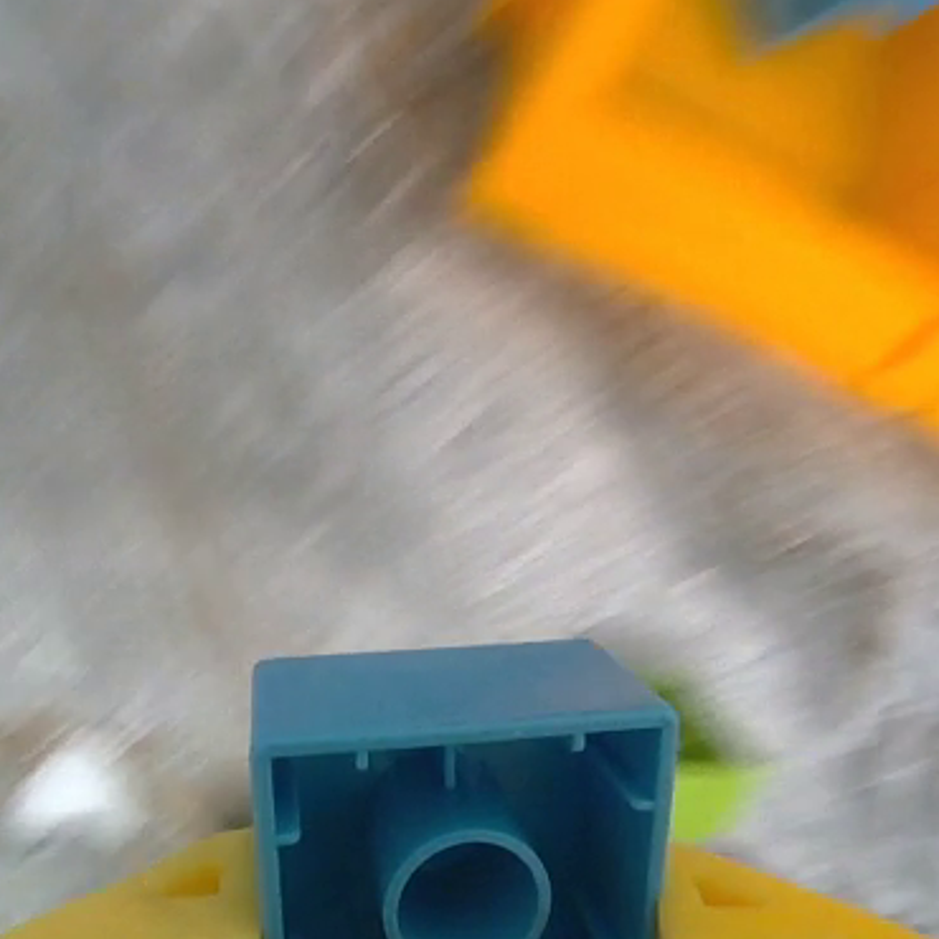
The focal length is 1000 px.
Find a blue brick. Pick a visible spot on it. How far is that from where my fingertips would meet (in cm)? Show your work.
Where the fingertips would meet: pixel (457, 904), depth ≈ 9.3 cm
Blue brick: pixel (463, 805), depth ≈ 7.2 cm
Ahead = object depth - fingertip depth = 7.2 - 9.3 = -2.1 cm
Right of the fingertips ≈ 0.0 cm
Down from the fingertips ≈ -1.5 cm
Straight-line distance = sqrt(ahead^2 + right^2 + down^2) = sqrt((-2.1)^2 + 0.0^2 + (-1.5)^2) = 2.6 cm
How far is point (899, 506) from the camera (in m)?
0.269
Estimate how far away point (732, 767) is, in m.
0.244
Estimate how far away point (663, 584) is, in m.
0.236
